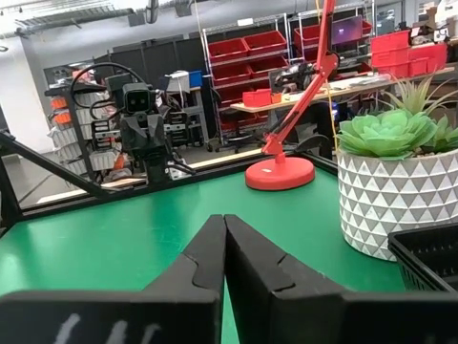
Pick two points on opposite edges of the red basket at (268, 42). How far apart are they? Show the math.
Physical span ≈ 45.7 cm
Edges: (248, 46), (283, 39)
Span in pixels = √((283 - 248)² + (46 - 39)²) = 36 px
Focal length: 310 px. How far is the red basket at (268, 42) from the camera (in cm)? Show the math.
Depth = focal length × physical span / span in pixels = 310 × 45.7 / 36 = 393.5 cm
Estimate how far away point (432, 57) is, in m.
2.83
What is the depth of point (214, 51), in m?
3.86
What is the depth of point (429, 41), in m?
3.05
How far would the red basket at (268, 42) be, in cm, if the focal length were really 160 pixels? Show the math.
Depth = focal length × physical span / span in pixels = 160 × 45.7 / 36 = 203.1 cm
